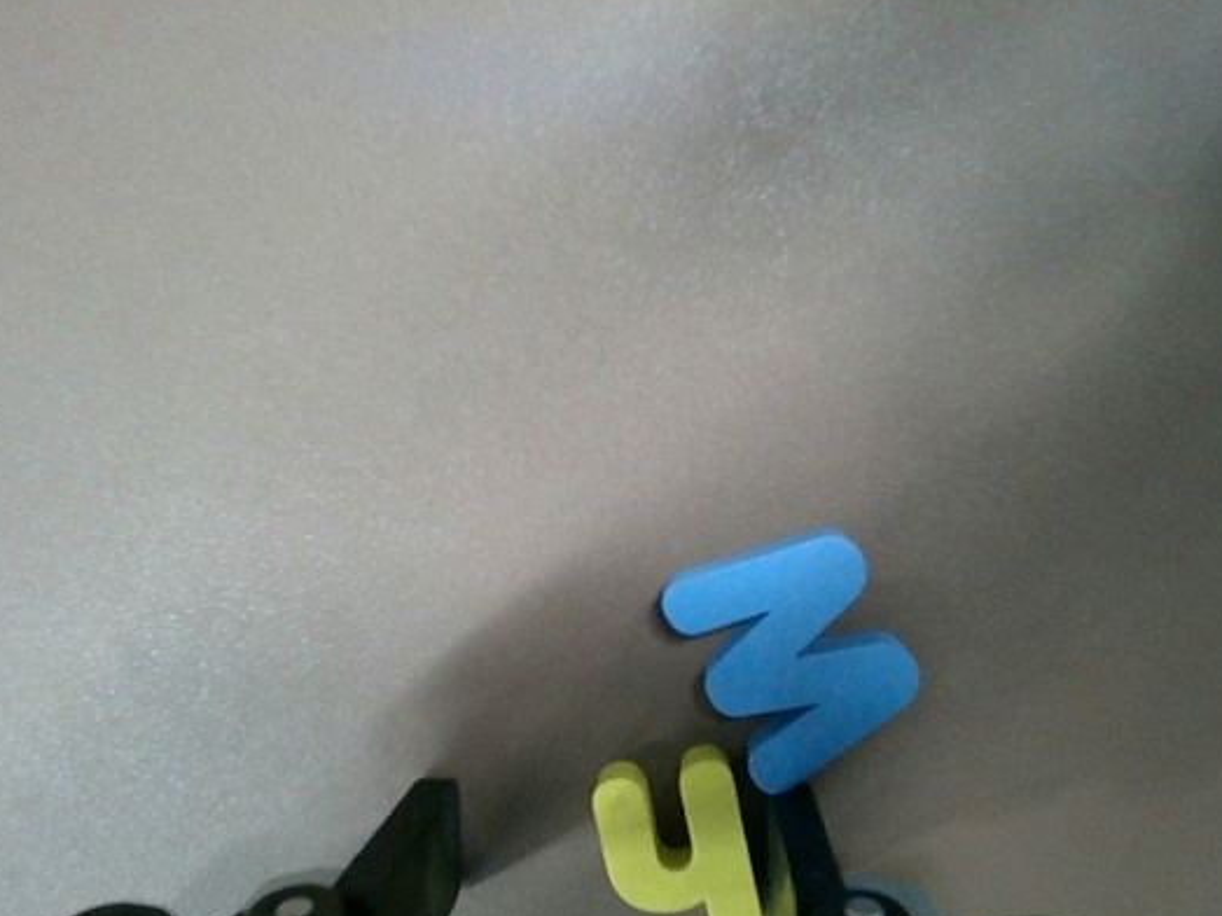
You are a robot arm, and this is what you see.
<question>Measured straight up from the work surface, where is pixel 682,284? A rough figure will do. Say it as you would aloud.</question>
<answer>Zero centimetres.</answer>
